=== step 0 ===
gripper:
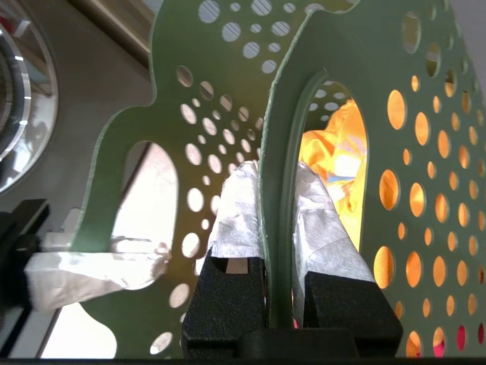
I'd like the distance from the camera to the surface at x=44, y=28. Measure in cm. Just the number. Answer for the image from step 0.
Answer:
73.8
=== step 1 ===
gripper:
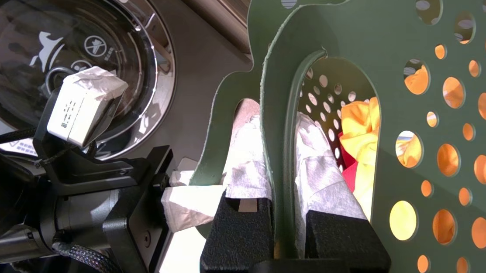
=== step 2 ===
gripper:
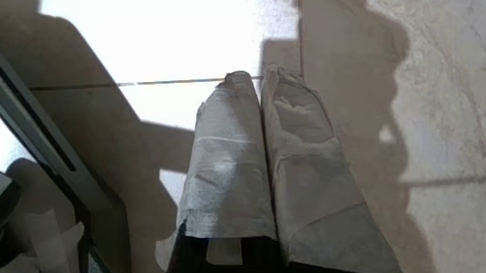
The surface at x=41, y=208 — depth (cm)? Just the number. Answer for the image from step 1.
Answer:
20.1
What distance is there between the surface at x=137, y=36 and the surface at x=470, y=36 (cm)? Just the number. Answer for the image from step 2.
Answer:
35.7
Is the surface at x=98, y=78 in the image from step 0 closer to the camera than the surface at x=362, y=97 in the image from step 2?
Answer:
no
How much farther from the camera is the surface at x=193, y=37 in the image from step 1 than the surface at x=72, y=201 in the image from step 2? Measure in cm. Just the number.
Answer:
48.4
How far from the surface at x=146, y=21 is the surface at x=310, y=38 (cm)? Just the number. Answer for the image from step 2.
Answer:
17.6
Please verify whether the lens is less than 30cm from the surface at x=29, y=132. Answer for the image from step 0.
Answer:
no
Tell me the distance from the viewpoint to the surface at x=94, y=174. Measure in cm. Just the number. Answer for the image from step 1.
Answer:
20.4
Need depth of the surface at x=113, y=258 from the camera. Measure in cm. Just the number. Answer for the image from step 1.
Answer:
18.3
